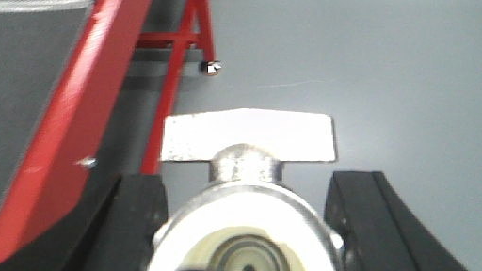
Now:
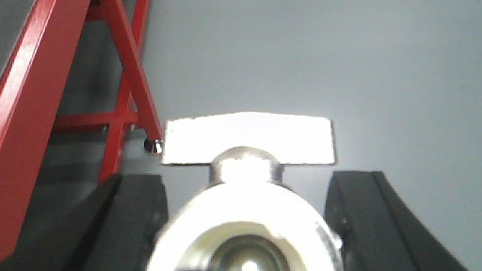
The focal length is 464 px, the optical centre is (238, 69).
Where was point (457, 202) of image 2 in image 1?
[470, 137]
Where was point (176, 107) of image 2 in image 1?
[226, 47]
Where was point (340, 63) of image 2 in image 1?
[376, 18]
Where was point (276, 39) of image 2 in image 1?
out of view
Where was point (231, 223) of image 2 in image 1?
moved
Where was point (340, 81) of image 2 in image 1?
[375, 33]
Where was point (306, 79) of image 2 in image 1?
[344, 29]
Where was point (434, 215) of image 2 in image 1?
[447, 145]
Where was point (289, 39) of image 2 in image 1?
out of view
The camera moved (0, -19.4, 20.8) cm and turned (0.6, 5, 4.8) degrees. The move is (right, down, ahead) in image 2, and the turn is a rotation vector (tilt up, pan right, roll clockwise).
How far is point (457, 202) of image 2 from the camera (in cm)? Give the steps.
Same point in image 1: (470, 137)
Lens distortion: small
Corrected for the turn = (470, 137) rotated by (-0.6, -5, -4.8) degrees = (426, 122)
Shift in y = 122 - 202 = -80 px
Pixels from centre = 122 - 69 = 53 px
Depth = (focal length × move down - pixels from centre × move ahead) / shift = (464 × (-19.4) - 53 × 20.8) / (-80) = (-9001.6 - 1102.4) / (-80) = -10104 / (-80) = 126.3 cm
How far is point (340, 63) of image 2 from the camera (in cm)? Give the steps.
Same point in image 1: (376, 18)
Lens distortion: small
Corrected for the turn = (376, 18) rotated by (-0.6, -5, -4.8) degrees = (328, 15)
Shift in y = 15 - 63 = -48 px
Pixels from centre = 15 - 69 = -54 px
Depth = (focal length × move down - pixels from centre × move ahead) / shift = (464 × (-19.4) - (-54) × 20.8) / (-48) = (-9001.6 - (-1123.2)) / (-48) = -7878.4 / (-48) = 164.1 cm
